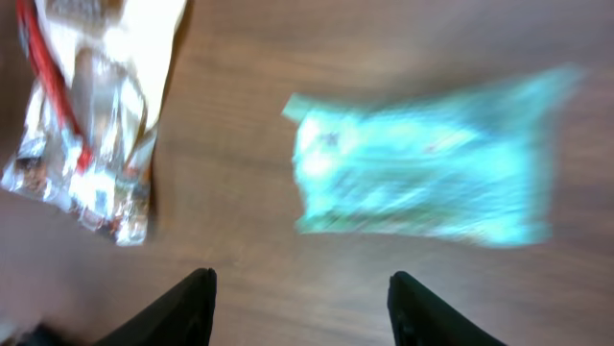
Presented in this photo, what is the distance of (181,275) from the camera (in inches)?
10.94

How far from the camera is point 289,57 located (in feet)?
0.624

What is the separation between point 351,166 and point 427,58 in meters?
0.072

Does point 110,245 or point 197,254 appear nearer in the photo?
point 197,254

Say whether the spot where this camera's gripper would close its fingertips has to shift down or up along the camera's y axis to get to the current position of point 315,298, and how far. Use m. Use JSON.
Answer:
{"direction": "down", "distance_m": 0.057}

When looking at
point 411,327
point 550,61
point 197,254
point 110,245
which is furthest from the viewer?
point 110,245

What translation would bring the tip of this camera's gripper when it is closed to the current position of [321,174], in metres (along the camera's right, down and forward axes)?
(0.011, -0.033, 0.105)

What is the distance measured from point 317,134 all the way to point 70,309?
395 millimetres

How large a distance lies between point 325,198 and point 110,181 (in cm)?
17.1

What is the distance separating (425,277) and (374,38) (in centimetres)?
14.2

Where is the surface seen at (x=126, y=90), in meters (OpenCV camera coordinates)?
(-0.130, -0.059, 0.226)

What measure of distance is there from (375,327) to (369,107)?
147 mm

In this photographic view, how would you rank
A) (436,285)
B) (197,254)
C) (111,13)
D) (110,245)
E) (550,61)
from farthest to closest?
1. (110,245)
2. (197,254)
3. (111,13)
4. (436,285)
5. (550,61)

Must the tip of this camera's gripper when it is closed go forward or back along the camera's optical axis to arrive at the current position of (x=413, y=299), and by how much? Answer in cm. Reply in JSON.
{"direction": "back", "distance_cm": 2.1}

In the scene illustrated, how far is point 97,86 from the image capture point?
23.0 cm

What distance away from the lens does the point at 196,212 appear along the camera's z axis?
9.95 inches

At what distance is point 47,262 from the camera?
37.2 centimetres

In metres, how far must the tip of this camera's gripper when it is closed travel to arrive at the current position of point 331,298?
0.138

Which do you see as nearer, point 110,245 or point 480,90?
point 480,90

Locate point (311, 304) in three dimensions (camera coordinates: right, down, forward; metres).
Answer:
(0.005, 0.097, 0.228)

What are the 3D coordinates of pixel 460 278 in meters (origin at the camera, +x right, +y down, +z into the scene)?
(0.091, 0.062, 0.181)

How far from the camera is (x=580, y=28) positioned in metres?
0.134

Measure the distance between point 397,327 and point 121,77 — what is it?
0.763 ft

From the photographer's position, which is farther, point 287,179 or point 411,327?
point 287,179

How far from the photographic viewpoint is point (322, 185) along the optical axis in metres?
0.202

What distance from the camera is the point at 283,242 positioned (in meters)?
0.225

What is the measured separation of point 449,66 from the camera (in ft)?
0.517
